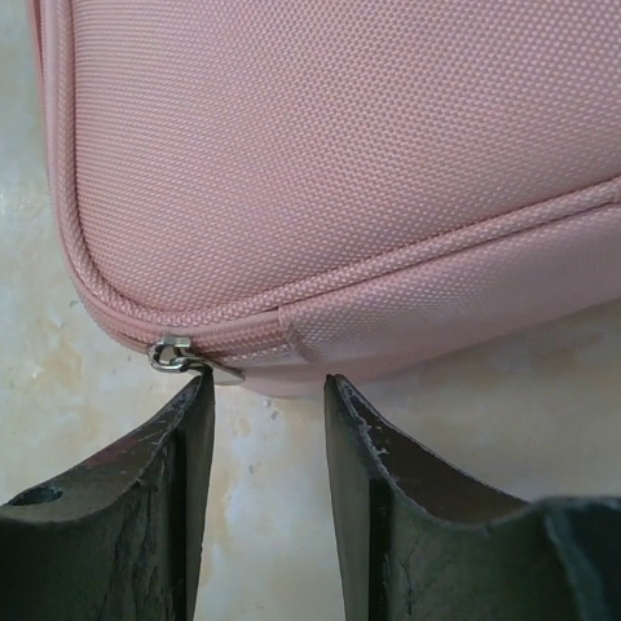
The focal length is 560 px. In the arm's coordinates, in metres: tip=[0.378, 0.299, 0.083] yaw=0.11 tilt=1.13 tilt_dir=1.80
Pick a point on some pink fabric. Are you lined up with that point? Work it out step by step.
Pink fabric: at (369, 180)
Spot straight below the gripper: (315, 411)
Error right in the image ~ 0.031 m
Error up in the image ~ 0.038 m
Image right, in the arm's axes = (cos(yaw), sin(yaw)) = (cos(0.11), sin(0.11)) = (0.994, 0.110)
Image up, in the arm's axes = (-sin(yaw), cos(yaw)) = (-0.110, 0.994)
Move = error right * image right + error up * image up = 0.031 * (0.994, 0.110) + 0.038 * (-0.110, 0.994) = (0.027, 0.041) m
Target = tip + move = (0.378, 0.299) + (0.027, 0.041) = (0.405, 0.340) m
Distance to move = sqrt(0.027**2 + 0.041**2) = 0.049 m
Lined up (within 0.02 m)? 0.049 >= 0.02, so no
